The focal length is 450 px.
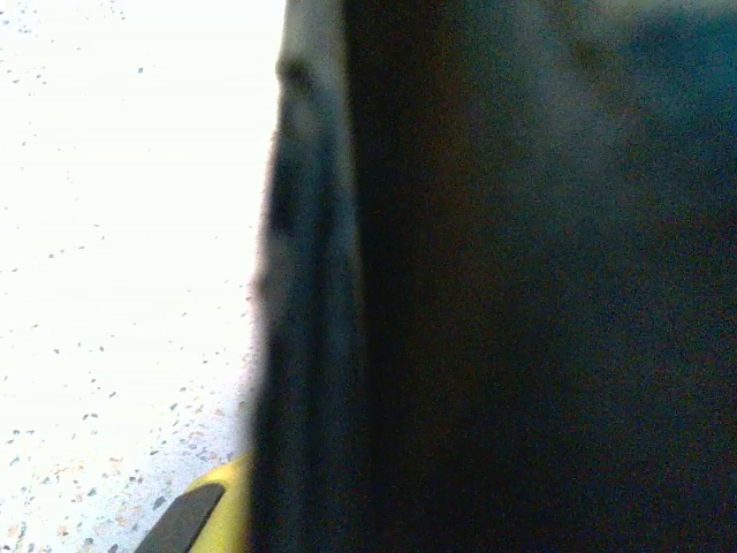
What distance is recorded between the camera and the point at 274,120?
23.5cm

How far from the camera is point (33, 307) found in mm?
182

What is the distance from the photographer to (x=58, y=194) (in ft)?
0.68

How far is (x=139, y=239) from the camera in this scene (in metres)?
0.20

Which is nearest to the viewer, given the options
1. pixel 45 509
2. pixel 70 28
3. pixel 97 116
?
pixel 45 509

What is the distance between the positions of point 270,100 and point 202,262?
100 mm

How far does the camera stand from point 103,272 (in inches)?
7.52

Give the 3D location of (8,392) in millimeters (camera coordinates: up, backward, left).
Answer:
(-44, -168, 136)

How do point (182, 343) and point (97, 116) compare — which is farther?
point (97, 116)

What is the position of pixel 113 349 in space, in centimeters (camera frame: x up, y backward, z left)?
(-2.9, -17.8, 10.2)

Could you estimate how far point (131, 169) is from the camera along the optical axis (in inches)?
8.45

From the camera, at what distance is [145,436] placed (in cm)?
16.5

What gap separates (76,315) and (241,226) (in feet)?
0.25

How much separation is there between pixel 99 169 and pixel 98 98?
1.86 inches

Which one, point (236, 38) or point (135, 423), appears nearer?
point (135, 423)

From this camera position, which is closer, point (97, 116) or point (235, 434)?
point (235, 434)

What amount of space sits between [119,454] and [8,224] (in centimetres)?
11.8

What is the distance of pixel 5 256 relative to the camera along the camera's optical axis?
19.1cm

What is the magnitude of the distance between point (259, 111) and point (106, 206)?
0.09 m

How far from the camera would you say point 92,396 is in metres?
0.17

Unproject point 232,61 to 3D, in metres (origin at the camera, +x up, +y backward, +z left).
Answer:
(0.121, -0.251, 0.077)

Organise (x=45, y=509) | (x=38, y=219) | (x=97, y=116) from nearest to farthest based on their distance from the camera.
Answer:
(x=45, y=509) → (x=38, y=219) → (x=97, y=116)

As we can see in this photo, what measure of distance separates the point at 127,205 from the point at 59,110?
2.87 inches
